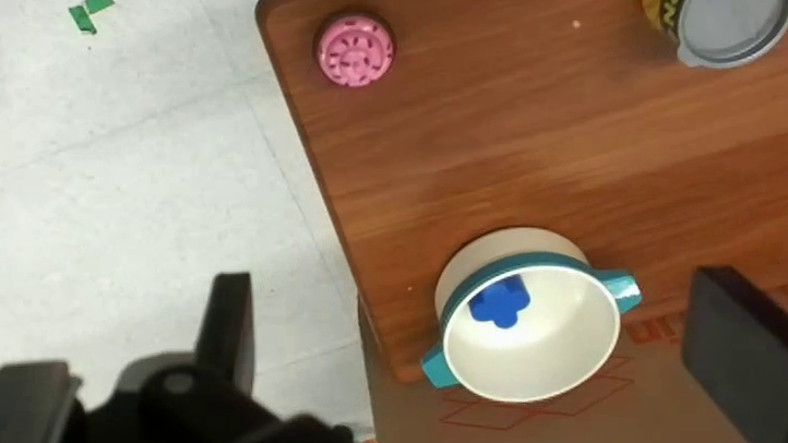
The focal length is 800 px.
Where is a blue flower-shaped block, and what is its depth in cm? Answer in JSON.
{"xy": [497, 303], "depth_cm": 58.7}
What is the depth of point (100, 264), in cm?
151.0
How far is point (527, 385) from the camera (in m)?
0.618
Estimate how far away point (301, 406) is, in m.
1.738
